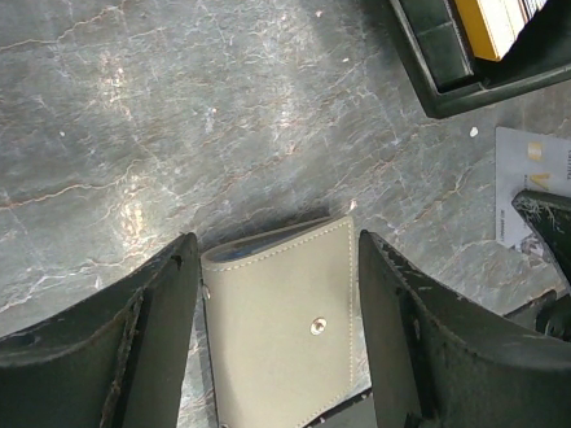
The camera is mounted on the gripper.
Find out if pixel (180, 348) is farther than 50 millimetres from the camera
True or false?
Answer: true
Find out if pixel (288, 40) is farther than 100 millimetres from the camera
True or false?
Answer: true
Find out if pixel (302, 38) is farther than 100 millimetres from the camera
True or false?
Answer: true
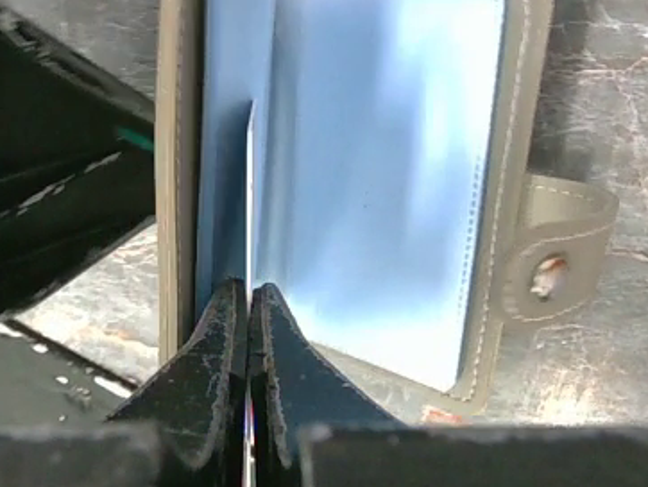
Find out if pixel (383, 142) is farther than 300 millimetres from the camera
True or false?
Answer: false
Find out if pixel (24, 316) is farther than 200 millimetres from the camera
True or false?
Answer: true
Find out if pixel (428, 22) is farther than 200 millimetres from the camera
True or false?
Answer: false
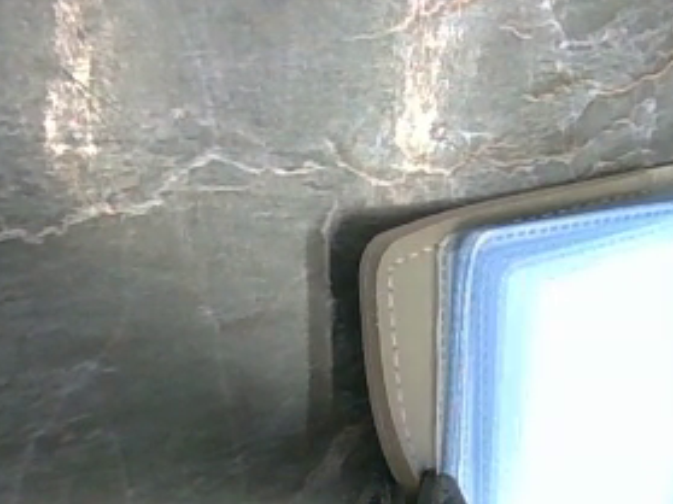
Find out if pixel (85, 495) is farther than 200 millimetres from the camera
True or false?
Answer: false
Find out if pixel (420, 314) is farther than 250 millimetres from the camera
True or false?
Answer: false
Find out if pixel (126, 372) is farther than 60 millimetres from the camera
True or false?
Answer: true
